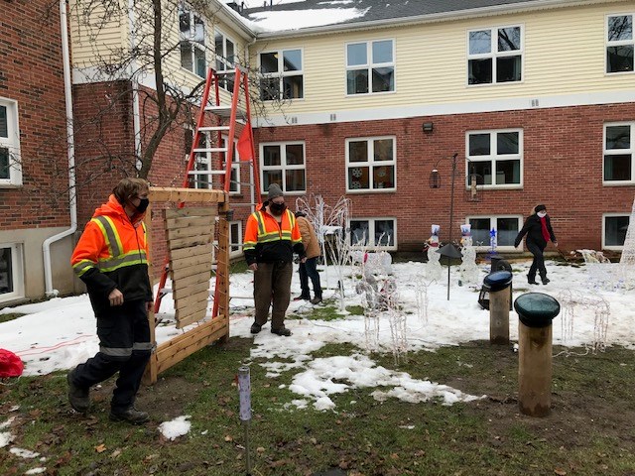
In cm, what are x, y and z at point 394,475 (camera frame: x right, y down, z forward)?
(49, 153, 308)

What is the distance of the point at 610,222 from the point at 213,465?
45.4 ft

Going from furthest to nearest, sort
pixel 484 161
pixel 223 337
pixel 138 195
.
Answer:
pixel 484 161 > pixel 223 337 > pixel 138 195

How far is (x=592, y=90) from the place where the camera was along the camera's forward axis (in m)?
13.3

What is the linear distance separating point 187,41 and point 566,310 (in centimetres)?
653

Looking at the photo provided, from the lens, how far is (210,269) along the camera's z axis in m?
5.41

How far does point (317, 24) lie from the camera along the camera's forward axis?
15.0 m

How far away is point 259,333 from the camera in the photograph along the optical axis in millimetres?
6379

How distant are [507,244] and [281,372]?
1114 cm

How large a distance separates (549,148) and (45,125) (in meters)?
12.6

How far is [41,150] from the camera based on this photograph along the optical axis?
29.3ft

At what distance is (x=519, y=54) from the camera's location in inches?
539

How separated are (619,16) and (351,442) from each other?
14687 mm

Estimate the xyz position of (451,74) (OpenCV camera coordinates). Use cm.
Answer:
(396, -480, 1412)

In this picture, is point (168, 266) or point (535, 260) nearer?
point (168, 266)

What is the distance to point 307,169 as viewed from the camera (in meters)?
15.3

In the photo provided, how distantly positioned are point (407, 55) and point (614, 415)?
12.6m

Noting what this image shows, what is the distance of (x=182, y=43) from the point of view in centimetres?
638

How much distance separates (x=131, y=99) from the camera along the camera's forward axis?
9.73 m

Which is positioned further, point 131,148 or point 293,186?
point 293,186

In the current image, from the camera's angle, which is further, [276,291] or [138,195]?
[276,291]

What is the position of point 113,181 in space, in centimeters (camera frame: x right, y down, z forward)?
(-415, -114, 977)

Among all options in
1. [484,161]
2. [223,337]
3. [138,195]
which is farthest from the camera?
[484,161]
